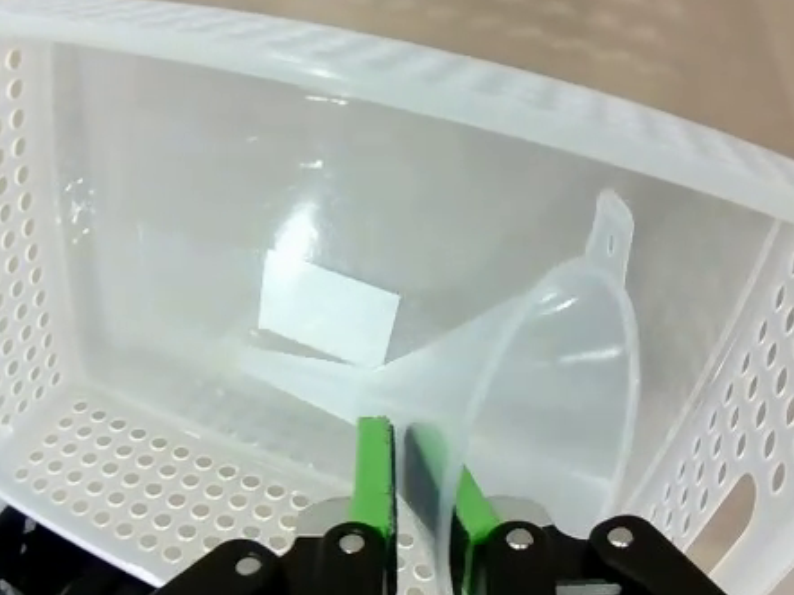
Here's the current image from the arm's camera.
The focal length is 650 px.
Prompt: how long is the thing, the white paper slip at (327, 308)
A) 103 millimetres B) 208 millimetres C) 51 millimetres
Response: C) 51 millimetres

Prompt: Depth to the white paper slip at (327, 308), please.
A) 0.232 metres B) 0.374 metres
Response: A) 0.232 metres

